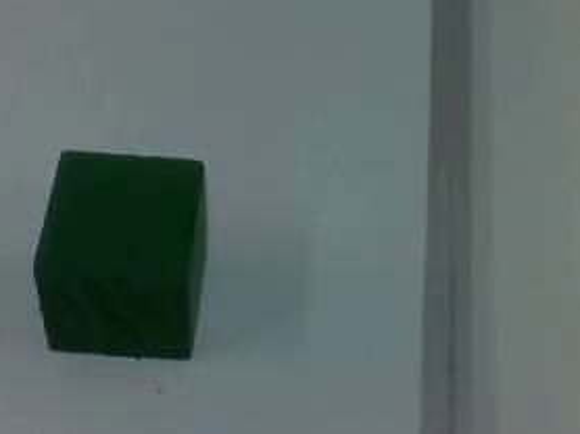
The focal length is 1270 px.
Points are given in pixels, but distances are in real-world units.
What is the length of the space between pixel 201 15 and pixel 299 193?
0.357 ft

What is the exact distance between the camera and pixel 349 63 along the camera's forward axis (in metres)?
0.530

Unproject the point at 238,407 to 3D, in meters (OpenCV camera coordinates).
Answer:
(-0.017, 0.064, 0.424)

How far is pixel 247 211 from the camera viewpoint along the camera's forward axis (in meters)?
0.478

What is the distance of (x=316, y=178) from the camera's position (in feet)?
1.604

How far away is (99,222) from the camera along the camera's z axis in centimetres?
40.7

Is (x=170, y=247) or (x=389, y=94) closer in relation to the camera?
(x=170, y=247)

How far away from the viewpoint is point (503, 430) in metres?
0.421

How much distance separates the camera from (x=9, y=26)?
0.543 m

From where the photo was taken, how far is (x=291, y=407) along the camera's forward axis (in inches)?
16.69

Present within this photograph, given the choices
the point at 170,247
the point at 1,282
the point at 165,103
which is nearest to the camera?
the point at 170,247

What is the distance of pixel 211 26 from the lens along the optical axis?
544mm

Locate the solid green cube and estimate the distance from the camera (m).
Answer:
(124, 253), 0.399 m

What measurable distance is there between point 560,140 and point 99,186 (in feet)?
0.636

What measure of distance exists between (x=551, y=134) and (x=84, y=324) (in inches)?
8.09

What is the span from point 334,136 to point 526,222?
0.273ft

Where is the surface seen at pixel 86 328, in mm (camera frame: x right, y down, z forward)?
(-67, 37, 422)

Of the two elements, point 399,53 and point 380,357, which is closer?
point 380,357
